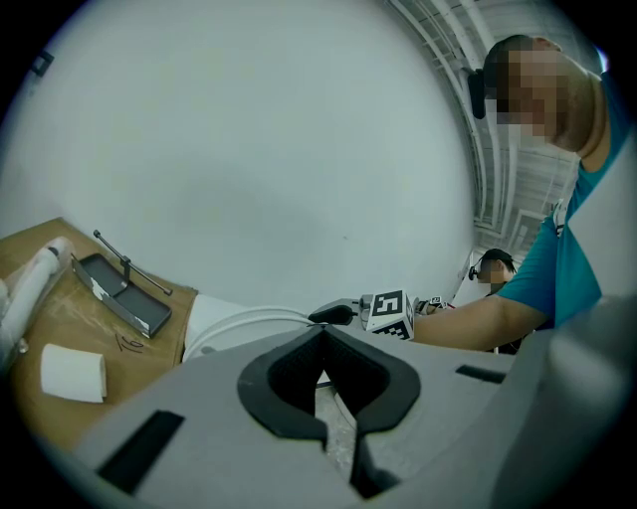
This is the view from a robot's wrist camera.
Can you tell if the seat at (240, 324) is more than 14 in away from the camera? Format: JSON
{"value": false}
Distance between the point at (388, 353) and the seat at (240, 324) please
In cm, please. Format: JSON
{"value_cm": 28.5}
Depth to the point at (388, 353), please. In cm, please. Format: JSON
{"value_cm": 6.2}
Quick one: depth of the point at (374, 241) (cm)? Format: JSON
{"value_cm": 68.4}
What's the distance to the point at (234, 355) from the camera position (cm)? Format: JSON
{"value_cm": 5.9}
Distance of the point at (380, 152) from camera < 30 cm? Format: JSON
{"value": false}
